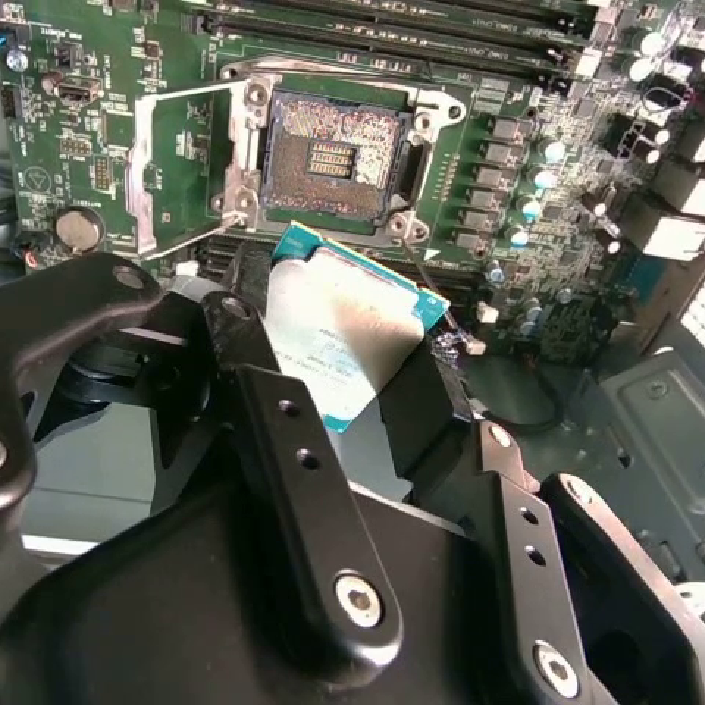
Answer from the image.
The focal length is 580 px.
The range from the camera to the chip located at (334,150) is 10 inches.
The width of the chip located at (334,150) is 2 inches.
